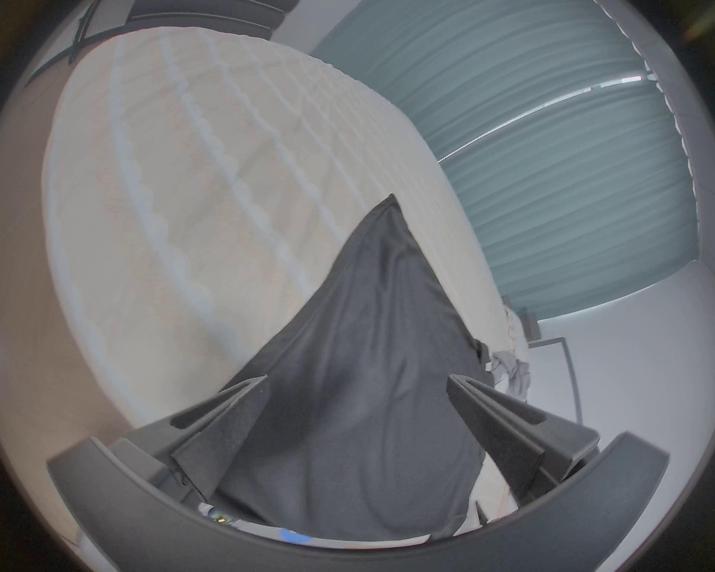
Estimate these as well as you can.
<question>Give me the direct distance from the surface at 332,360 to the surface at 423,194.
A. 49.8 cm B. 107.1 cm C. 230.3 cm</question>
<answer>A</answer>
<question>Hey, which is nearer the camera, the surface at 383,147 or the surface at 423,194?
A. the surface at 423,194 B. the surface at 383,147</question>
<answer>B</answer>
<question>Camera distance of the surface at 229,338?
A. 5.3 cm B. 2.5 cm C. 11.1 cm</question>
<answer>C</answer>
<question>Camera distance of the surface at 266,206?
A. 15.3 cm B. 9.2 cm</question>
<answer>A</answer>
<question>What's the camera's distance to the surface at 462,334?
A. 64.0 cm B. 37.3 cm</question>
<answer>B</answer>
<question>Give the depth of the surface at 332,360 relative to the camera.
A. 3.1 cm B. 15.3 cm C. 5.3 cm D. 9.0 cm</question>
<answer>B</answer>
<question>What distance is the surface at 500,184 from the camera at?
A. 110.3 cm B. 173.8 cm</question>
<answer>A</answer>
